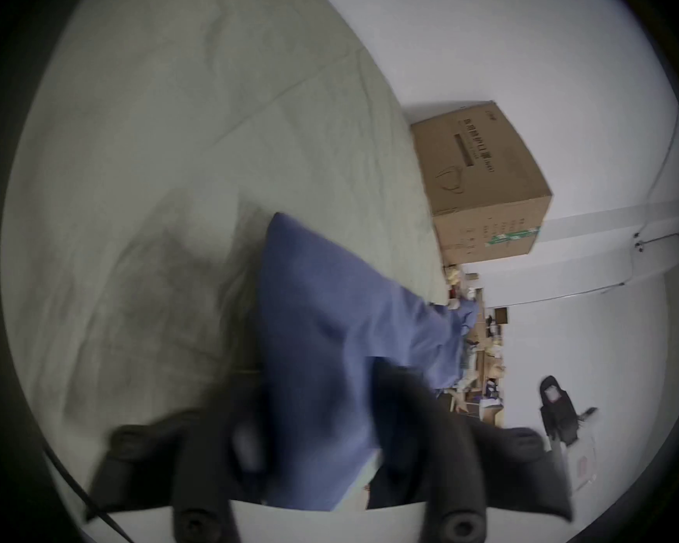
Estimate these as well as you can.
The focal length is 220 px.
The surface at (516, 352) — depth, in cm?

217.9

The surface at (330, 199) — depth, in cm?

17.8

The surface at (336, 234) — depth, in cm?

17.8

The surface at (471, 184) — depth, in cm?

69.6

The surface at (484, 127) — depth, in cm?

70.9

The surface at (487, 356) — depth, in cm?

202.2

